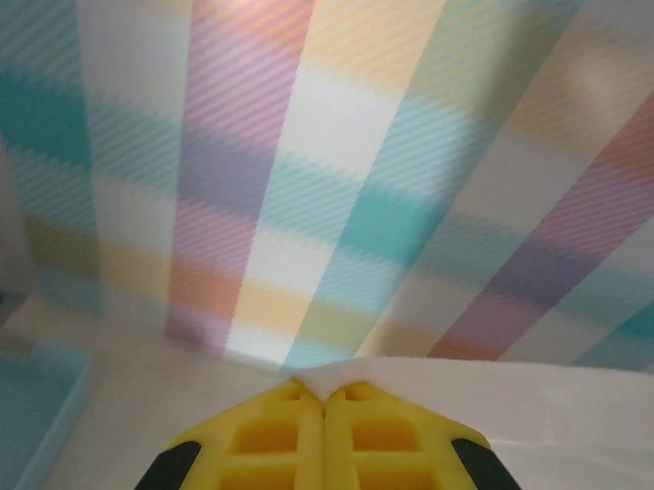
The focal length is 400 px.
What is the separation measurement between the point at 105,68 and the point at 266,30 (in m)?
0.144

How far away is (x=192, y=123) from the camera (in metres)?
0.358

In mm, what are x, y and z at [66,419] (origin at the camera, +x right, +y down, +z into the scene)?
(-258, 175, 403)

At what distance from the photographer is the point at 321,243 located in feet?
1.423

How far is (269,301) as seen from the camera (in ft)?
1.655

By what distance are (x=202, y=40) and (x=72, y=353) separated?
357 millimetres

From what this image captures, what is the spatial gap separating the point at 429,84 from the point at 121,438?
499 millimetres

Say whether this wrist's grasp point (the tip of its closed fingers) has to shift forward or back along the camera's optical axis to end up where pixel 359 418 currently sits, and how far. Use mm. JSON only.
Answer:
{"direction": "back", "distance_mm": 22}

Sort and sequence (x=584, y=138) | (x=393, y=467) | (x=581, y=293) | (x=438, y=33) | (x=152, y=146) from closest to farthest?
(x=393, y=467), (x=438, y=33), (x=584, y=138), (x=152, y=146), (x=581, y=293)

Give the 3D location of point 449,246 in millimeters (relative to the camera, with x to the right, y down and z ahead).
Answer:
(133, 0, 418)

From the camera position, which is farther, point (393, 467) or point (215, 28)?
point (215, 28)

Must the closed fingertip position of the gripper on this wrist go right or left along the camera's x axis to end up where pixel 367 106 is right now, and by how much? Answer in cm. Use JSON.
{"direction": "right", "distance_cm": 3.8}

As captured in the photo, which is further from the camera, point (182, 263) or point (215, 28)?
point (182, 263)

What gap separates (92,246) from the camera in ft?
1.556

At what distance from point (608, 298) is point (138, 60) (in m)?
0.528

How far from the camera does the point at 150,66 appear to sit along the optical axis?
33.0 cm

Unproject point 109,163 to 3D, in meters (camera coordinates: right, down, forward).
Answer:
(-0.210, -0.082, 0.396)

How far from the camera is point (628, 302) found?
442mm

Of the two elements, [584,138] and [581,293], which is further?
[581,293]

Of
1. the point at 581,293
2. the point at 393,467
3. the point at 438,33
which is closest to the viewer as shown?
the point at 393,467

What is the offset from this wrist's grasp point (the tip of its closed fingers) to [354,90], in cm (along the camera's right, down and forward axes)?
(2.6, -16.2, 23.2)

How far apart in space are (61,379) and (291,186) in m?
0.353

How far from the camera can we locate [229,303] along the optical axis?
1.686ft

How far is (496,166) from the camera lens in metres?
0.355

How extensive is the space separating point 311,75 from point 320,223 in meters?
0.148

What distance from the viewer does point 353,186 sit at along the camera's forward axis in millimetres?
384

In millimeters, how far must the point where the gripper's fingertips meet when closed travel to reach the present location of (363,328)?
434
